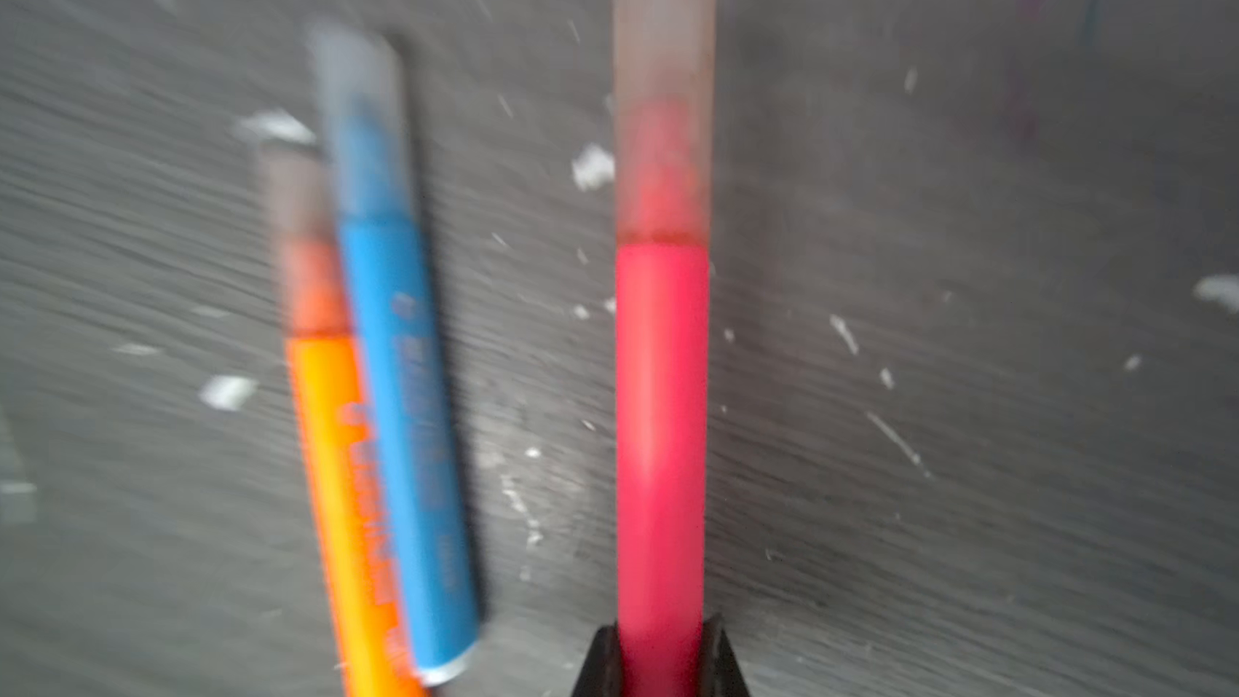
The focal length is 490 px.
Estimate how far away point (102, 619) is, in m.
0.134
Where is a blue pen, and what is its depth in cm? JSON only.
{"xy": [357, 61], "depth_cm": 10.0}
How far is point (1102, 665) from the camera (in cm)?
11.5
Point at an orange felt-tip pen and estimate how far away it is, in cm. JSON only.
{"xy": [386, 695], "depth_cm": 11.6}
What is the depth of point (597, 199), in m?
0.110
